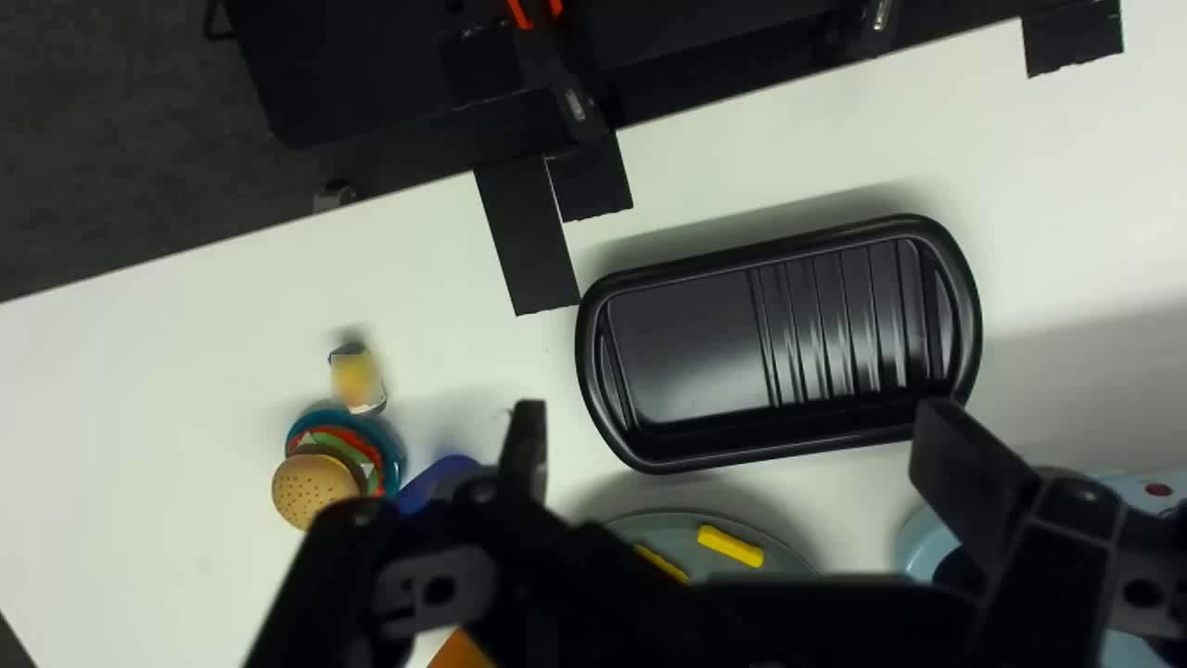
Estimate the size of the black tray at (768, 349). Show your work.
True size ≈ 26.3 cm
Edges: (582, 392), (979, 311)
Apparent size = sqrt((979 - 582)^2 + (392 - 311)^2) = 405 px
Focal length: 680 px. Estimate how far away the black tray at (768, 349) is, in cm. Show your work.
Distance = focal length * true size / apparent size = 680 * 26.3 / 405 = 44.2 cm
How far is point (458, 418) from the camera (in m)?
0.538
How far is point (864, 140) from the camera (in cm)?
42.5
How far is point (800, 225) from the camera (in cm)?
44.9
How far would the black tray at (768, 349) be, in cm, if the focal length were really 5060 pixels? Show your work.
Distance = focal length * true size / apparent size = 5060 * 26.3 / 405 = 328.6 cm
